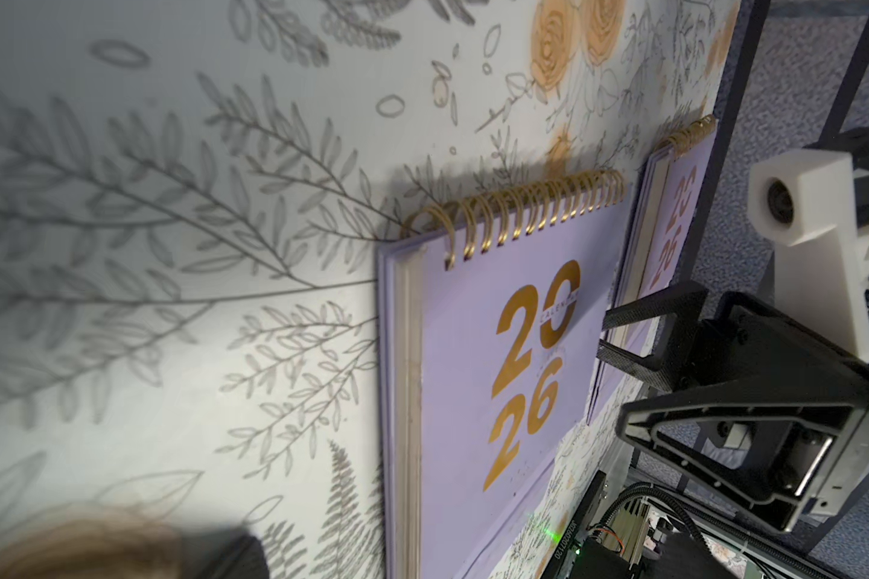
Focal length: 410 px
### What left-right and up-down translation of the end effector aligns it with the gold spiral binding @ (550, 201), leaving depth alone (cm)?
3.4 cm to the right and 5.8 cm up

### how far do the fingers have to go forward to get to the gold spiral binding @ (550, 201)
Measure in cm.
8.9 cm

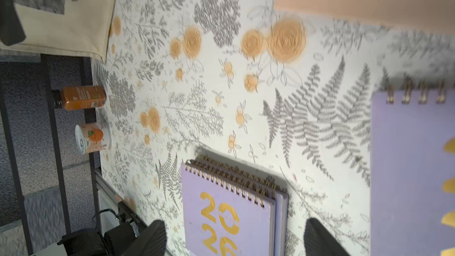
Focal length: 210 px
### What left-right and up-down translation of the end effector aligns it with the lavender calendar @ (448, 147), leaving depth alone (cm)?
13.3 cm to the right and 1.3 cm up

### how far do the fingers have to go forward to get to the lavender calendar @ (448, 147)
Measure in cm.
4.4 cm

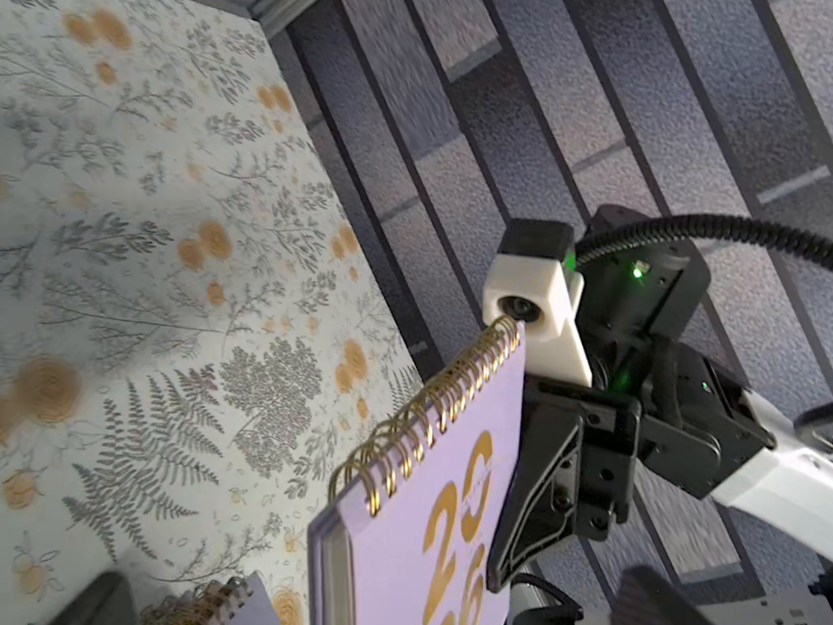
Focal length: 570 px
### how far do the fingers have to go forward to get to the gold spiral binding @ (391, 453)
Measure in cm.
4.6 cm

